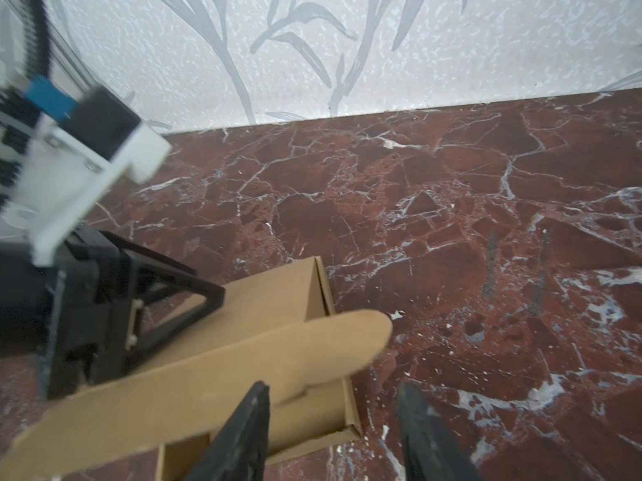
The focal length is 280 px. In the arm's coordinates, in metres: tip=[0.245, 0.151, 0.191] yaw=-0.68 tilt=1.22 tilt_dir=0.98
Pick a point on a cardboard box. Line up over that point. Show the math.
Cardboard box: pixel (225, 347)
Going straight down, the gripper lands at: (385, 461)
Error right in the picture ~ -0.066 m
Error up in the picture ~ 0.032 m
Picture right, in the arm's axes = (cos(yaw), sin(yaw)) = (cos(-0.68), sin(-0.68)) = (0.778, -0.629)
Picture up, in the arm's axes = (-sin(yaw), cos(yaw)) = (0.629, 0.778)
Move = error right * picture right + error up * picture up = -0.066 * (0.778, -0.629) + 0.032 * (0.629, 0.778) = (-0.031, 0.066) m
Target = tip + move = (0.245, 0.151) + (-0.031, 0.066) = (0.214, 0.217) m
Length of the move = sqrt((-0.031)**2 + 0.066**2) = 0.073 m
Lined up before the move (within 0.02 m)? 0.073 >= 0.02, so no
